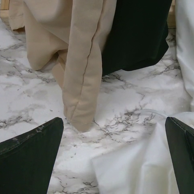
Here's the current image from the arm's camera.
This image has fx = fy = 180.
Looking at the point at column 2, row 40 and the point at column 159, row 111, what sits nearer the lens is the point at column 159, row 111.
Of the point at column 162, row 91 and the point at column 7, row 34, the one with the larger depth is the point at column 7, row 34.
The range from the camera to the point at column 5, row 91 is 37.2 cm.
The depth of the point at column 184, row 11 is 32.1 cm.
